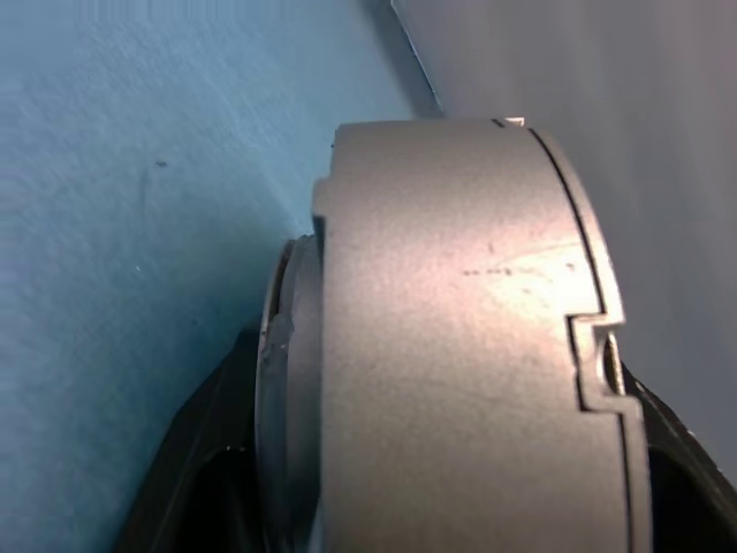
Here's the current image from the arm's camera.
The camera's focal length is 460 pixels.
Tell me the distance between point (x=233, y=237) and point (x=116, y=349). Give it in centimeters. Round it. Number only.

4

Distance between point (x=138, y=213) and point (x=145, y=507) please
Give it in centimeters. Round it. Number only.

6

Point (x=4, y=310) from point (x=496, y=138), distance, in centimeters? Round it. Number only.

8

